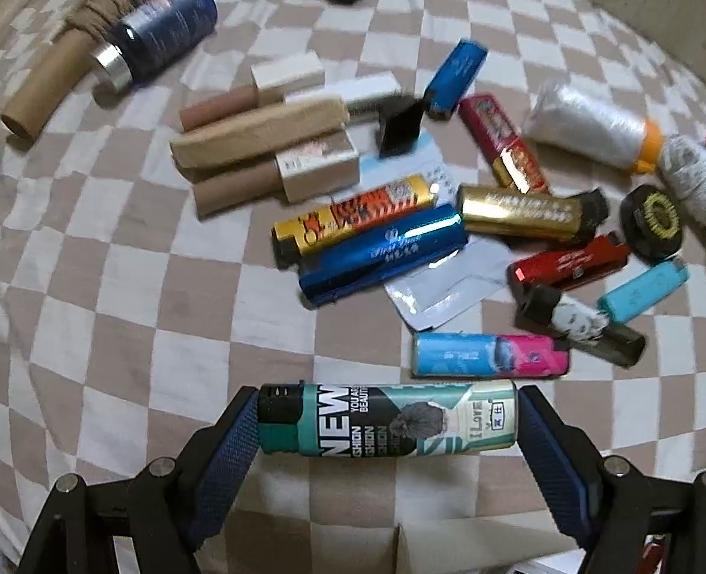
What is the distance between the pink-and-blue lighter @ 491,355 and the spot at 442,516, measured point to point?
About 0.10 m.
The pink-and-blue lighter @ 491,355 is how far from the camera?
About 0.19 m.
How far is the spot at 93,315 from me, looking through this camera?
About 0.20 m.
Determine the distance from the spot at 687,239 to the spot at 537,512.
About 0.27 m.
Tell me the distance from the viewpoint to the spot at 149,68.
About 0.24 m.
